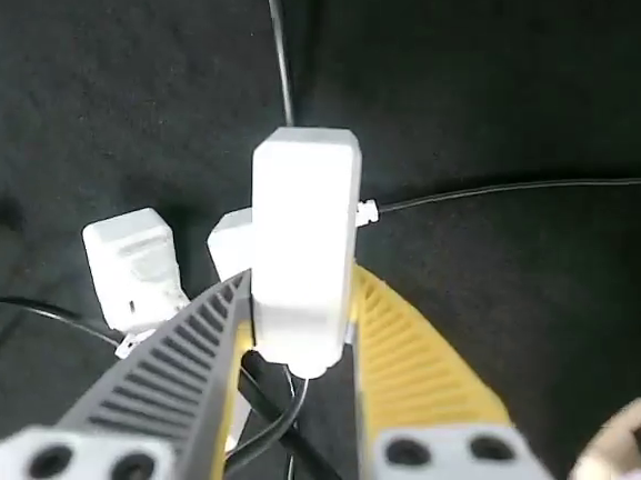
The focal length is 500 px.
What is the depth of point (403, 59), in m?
0.182
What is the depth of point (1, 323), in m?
0.253
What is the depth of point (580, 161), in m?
0.177
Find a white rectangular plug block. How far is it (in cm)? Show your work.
Location: (303, 240)
Edges: (252, 252), (353, 253)
Apparent size = √((353 − 252)² + (253 − 252)²) = 101 px
True size ≈ 2.4 cm
Distance from the camera = focal length × true size ÷ apparent size = 500 × 2.4 ÷ 101 = 11.9 cm
